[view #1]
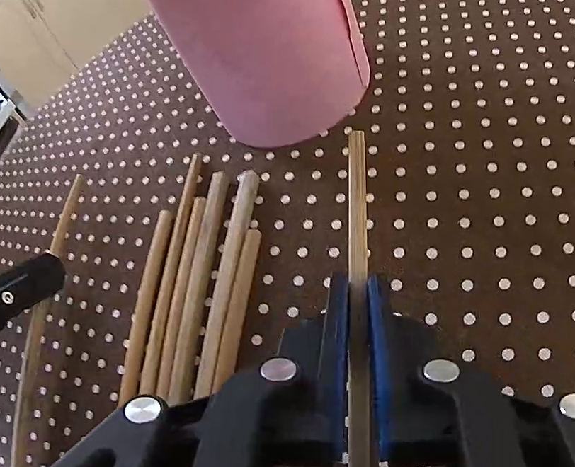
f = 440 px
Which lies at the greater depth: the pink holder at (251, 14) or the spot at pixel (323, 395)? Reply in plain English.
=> Out of the pink holder at (251, 14) and the spot at pixel (323, 395), the one further from the camera is the pink holder at (251, 14).
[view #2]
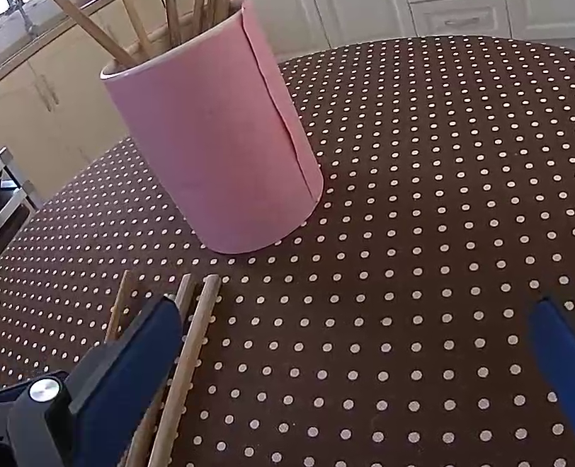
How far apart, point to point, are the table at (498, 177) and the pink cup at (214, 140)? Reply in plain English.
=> The 3D distance between the table at (498, 177) and the pink cup at (214, 140) comes to 139 mm.
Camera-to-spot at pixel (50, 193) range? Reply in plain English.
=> The spot at pixel (50, 193) sits 1513 mm from the camera.
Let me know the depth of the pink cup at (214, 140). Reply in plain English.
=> The distance from the camera to the pink cup at (214, 140) is 187 mm.
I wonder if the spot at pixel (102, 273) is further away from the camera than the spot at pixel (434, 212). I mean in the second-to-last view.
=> yes
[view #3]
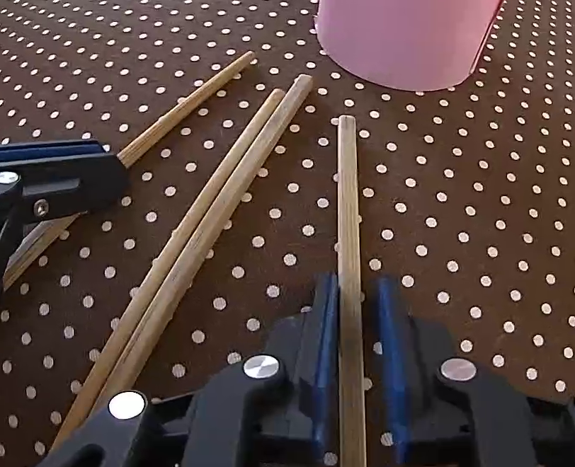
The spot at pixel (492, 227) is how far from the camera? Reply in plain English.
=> The estimated depth of the spot at pixel (492, 227) from the camera is 141 mm.
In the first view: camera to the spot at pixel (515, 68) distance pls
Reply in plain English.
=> The spot at pixel (515, 68) is at a depth of 175 mm.
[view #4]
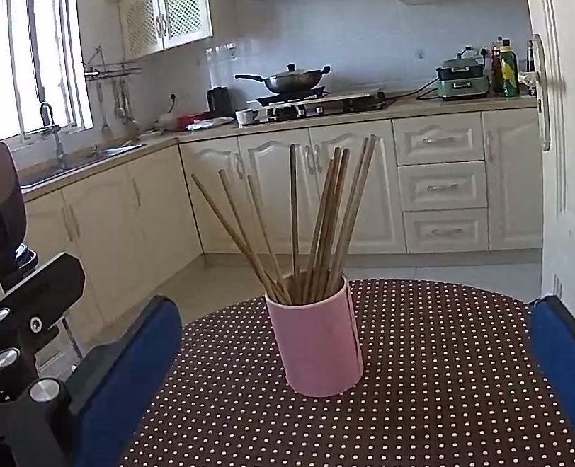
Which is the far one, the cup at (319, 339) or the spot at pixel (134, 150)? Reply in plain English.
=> Of the cup at (319, 339) and the spot at pixel (134, 150), the more remote from the camera is the spot at pixel (134, 150).
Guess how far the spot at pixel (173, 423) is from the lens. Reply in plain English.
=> The depth of the spot at pixel (173, 423) is 409 mm.
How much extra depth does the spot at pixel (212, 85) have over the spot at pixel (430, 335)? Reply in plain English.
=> The spot at pixel (212, 85) sits deeper in the scene than the spot at pixel (430, 335), by 2250 mm.
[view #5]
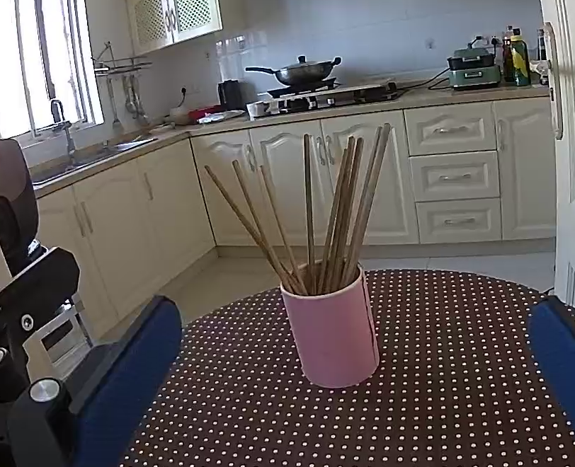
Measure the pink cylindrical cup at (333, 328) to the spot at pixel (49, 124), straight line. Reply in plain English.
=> Straight-line distance, the pink cylindrical cup at (333, 328) to the spot at pixel (49, 124): 2347 mm.
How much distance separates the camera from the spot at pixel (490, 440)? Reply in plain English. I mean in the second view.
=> The estimated depth of the spot at pixel (490, 440) from the camera is 120 mm.
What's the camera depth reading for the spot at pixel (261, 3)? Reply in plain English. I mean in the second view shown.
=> The range from the camera to the spot at pixel (261, 3) is 1774 mm.
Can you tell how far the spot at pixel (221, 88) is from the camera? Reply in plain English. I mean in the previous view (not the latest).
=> The range from the camera to the spot at pixel (221, 88) is 2604 mm.
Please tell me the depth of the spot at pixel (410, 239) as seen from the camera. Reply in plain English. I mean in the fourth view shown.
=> The spot at pixel (410, 239) sits 2042 mm from the camera.
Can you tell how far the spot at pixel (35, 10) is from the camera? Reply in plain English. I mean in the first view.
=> From the lens, the spot at pixel (35, 10) is about 1271 mm away.
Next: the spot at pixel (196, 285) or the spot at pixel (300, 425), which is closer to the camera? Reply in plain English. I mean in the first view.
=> Between the spot at pixel (196, 285) and the spot at pixel (300, 425), the one closer to the camera is the spot at pixel (300, 425).
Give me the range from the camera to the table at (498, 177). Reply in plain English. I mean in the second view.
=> The table at (498, 177) has a depth from the camera of 200 mm.
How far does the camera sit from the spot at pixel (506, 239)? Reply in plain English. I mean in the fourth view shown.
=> The estimated depth of the spot at pixel (506, 239) from the camera is 1840 mm.
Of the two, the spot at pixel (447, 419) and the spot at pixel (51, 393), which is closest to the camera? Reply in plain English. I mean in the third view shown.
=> Of the two, the spot at pixel (447, 419) and the spot at pixel (51, 393), the one nearest the camera is the spot at pixel (447, 419).
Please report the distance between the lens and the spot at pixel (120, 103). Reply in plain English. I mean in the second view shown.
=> The z-distance from the camera to the spot at pixel (120, 103) is 180 mm.
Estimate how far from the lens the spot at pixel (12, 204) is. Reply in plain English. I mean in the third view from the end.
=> The distance from the camera to the spot at pixel (12, 204) comes out to 101 mm.
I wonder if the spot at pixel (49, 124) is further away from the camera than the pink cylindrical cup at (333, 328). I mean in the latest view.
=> yes
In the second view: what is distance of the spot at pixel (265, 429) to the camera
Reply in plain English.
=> The range from the camera to the spot at pixel (265, 429) is 156 mm.
